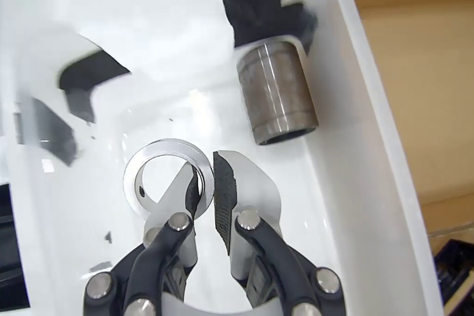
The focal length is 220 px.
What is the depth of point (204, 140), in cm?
21.0
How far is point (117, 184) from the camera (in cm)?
21.2
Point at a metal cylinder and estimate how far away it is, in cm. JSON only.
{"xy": [281, 111], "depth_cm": 15.7}
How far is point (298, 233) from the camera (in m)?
0.198
